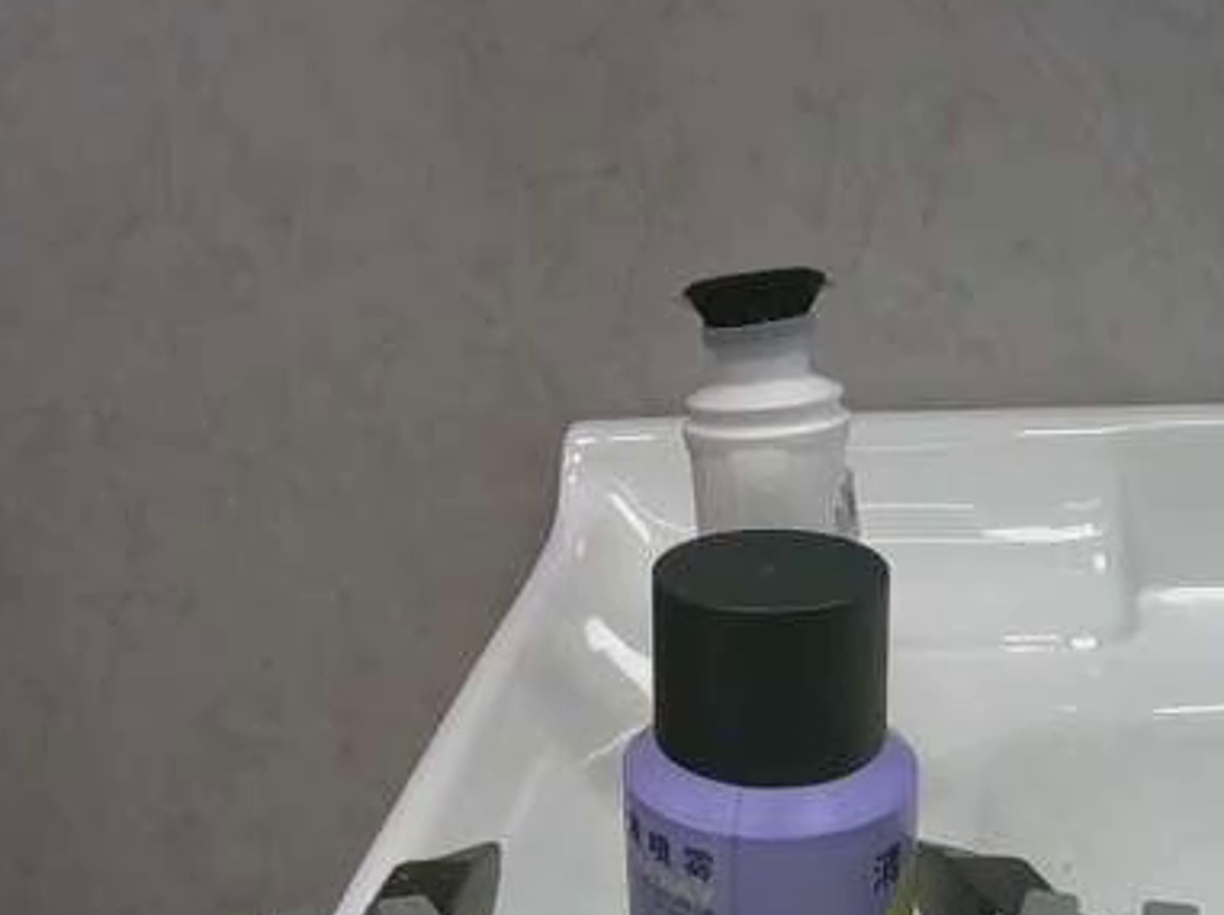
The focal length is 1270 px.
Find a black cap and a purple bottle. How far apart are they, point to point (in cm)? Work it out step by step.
Black cap: pixel (772, 621), depth ≈ 17.0 cm
Purple bottle: pixel (772, 784), depth ≈ 17.3 cm
Difference across the image ≈ 2.2 cm
Depth difference = 17.3 - 17.0 = 0.3 cm
Straight-line distance = √(difference across the image² + depth difference²) = √(2.2² + 0.3²) = 2.2 cm
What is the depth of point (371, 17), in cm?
47.5
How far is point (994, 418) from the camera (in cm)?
49.2
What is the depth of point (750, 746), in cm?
17.3
